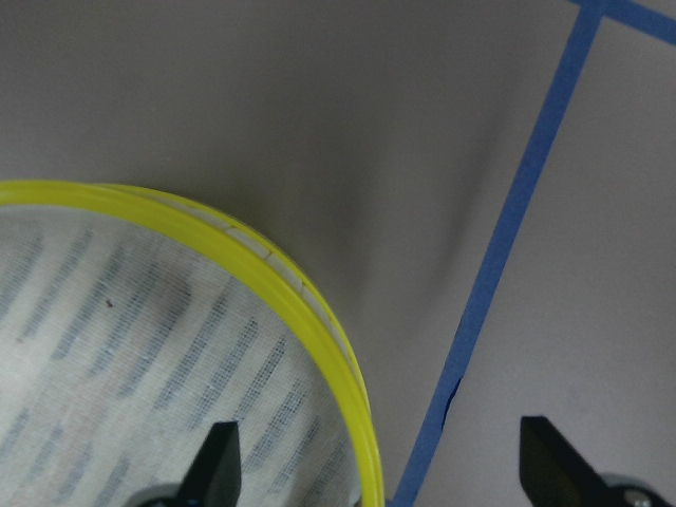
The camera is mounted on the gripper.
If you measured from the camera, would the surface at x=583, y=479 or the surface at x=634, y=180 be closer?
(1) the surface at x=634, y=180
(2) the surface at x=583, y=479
(2)
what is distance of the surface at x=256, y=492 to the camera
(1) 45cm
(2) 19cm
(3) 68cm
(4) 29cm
(2)
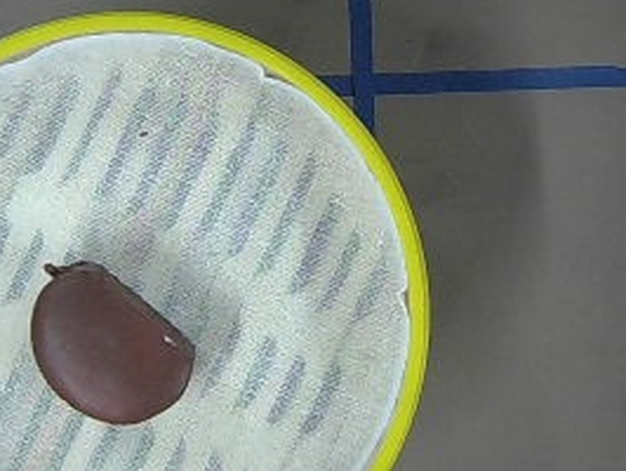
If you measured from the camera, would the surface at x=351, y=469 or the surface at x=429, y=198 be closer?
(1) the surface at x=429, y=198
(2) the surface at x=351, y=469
(2)
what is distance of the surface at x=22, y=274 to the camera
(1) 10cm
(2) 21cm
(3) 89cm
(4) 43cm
(4)
